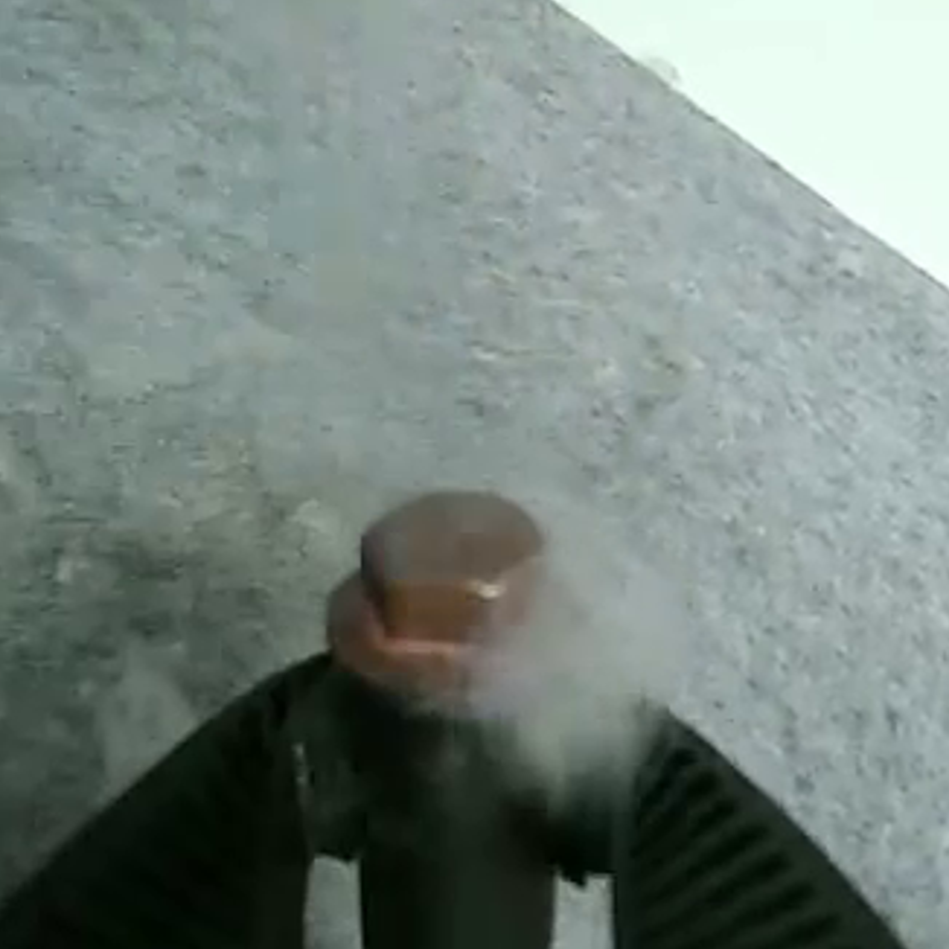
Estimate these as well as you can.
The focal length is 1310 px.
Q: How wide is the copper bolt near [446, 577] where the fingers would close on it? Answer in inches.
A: 0.6 inches
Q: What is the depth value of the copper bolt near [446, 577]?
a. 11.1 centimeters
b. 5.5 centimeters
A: a
